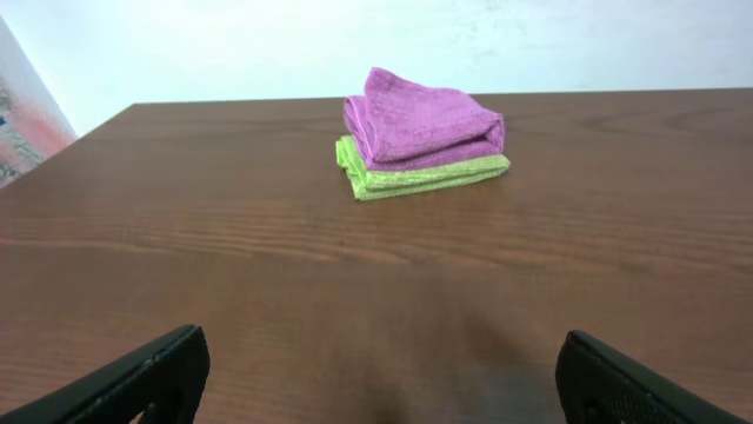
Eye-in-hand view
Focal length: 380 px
[request] right or left: which way should the purple terry cloth @ column 421, row 127 be moved, in this photo, to come into line with the gripper?
[reply] left
[request] The location of the purple terry cloth @ column 421, row 127: how do I move the lime yellow-green terry cloth @ column 378, row 184 there, using the camera's left/right, up/down and forward/back? I need it in inches. Positive means right and up and forward.
[reply] [+1.7, +2.1, -0.1]
